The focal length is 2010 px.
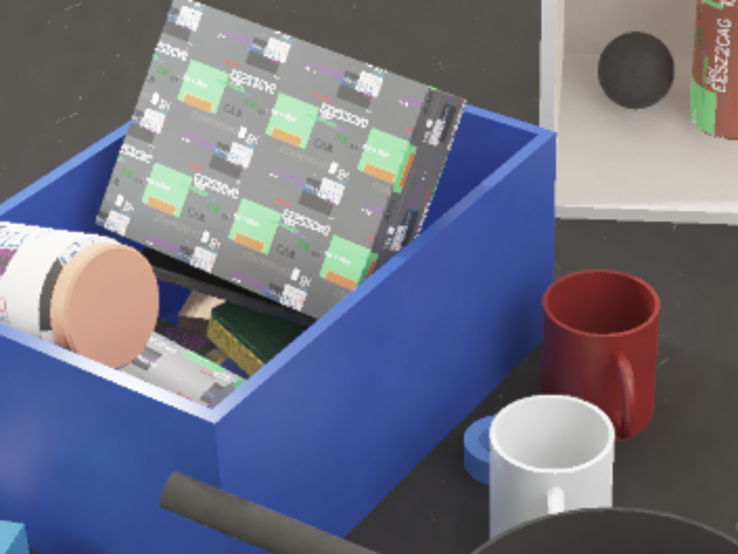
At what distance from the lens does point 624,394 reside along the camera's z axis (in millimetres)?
1309

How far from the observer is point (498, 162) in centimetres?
141.8

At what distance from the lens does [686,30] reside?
178.9 centimetres

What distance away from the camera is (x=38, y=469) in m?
1.25

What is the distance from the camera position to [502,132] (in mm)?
1402

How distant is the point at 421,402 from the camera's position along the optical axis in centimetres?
133.7

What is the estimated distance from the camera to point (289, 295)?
4.233 ft
